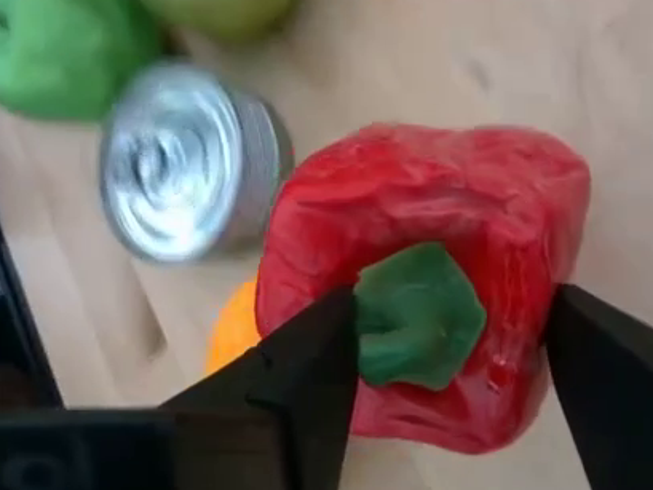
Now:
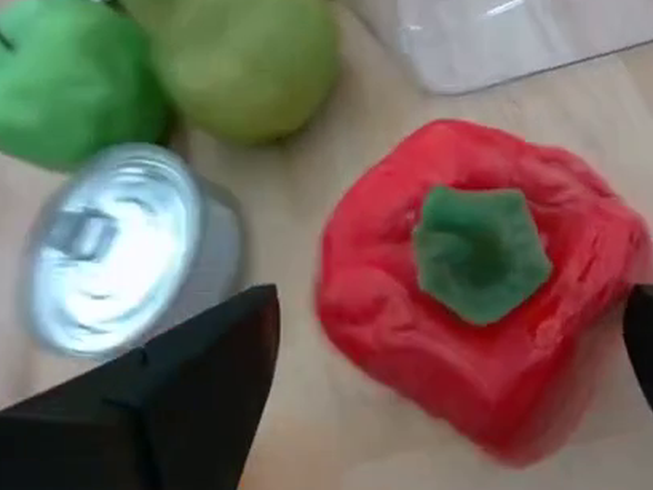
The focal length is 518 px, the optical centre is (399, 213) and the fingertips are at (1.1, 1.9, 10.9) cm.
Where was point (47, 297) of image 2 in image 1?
[131, 225]
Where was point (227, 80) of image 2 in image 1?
out of view
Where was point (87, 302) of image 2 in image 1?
[164, 216]
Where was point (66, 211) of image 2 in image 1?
[119, 149]
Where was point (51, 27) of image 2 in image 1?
out of view
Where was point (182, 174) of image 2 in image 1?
[205, 81]
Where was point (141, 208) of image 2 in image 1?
[181, 123]
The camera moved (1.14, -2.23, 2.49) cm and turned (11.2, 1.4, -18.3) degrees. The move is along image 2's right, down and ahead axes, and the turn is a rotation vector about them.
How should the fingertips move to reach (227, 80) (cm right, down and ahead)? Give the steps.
In image 1: out of view, so can't triangulate
Depth by eye ~ 18.7 cm
Right of the camera = (x - centre x) * depth / focal length = (227 - 399) * 18.7 / 518 = -6.2 cm
Down from the camera = (y - centre y) * depth / focal length = (80 - 213) * 18.7 / 518 = -4.8 cm
From the fingertips = (right, down, depth) - fingertips = (-6.2, -4.8, 18.7) - (1.1, 1.9, 10.9) = (-7.3, -6.7, 7.8) cm
Between the fingers? no
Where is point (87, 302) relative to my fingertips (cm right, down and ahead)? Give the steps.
In image 1: (164, 216)
Lens distortion: small
Corrected for the turn = (164, 216) rotated by (-11.2, -1.4, 18.3) degrees = (142, 239)
Parallax in y = 239 - 302 = -63 px
Pixels from centre = 239 - 213 = 26 px
Depth = (focal length * move down - pixels from centre * move ahead) / parallax = (518 * (-2.23) - 26 * 2.49) / (-63) = (-1155.14 - 64.74) / (-63) = -1219.88 / (-63) = 19.4 cm
Right of the camera = (x - centre x) * depth / focal length = (87 - 399) * 19.4 / 518 = -11.7 cm
Down from the camera = (y - centre y) * depth / focal length = (302 - 213) * 19.4 / 518 = 3.3 cm
From the fingertips = (right, down, depth) - fingertips = (-11.7, 3.3, 19.4) - (1.1, 1.9, 10.9) = (-12.8, 1.4, 8.5) cm
Between the fingers? no
